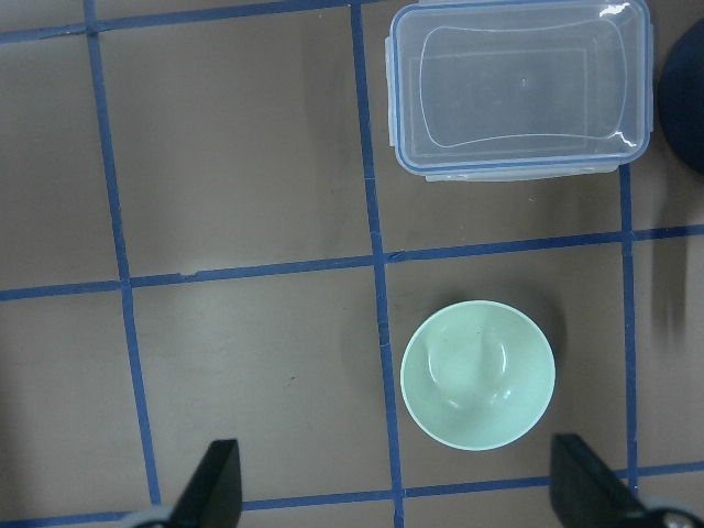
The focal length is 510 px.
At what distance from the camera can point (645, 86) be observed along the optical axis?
1.300 ft

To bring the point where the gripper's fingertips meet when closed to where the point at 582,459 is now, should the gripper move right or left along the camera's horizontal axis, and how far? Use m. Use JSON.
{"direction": "right", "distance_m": 0.045}

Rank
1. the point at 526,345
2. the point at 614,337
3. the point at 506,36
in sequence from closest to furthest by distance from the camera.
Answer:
the point at 506,36
the point at 526,345
the point at 614,337

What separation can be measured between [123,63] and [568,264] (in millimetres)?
460

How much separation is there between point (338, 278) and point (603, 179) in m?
0.267

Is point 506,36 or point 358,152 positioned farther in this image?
point 358,152

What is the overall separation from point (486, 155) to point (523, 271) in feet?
0.456

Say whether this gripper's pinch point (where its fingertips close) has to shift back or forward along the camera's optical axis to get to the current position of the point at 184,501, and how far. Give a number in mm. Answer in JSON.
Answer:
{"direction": "back", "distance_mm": 47}

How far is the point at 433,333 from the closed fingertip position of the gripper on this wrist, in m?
0.337

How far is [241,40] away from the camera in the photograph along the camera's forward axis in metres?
0.471

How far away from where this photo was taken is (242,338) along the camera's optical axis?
50.1 centimetres

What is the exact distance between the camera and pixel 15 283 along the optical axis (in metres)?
0.497

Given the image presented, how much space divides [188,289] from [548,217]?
35.2 cm

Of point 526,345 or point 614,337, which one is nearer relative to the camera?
point 526,345

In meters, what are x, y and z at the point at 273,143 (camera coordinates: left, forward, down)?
(0.076, 0.481, -0.113)

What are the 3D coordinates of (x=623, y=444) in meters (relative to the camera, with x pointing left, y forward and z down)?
(-0.269, 0.510, 0.181)

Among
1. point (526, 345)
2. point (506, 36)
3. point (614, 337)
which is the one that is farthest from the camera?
point (614, 337)

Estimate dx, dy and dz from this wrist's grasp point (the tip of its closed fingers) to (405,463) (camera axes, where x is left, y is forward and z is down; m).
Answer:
(-0.040, 0.355, 0.143)

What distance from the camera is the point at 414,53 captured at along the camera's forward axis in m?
0.399

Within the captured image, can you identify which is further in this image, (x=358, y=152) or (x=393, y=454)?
(x=393, y=454)

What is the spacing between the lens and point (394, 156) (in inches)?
18.94

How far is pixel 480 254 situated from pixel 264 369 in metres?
0.238

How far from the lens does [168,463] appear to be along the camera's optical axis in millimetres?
516

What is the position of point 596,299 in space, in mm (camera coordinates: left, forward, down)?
(-234, 494, 34)

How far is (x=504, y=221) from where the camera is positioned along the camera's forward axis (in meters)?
0.487

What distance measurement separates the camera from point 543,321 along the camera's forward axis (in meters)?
0.498

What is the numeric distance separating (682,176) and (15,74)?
24.95 inches
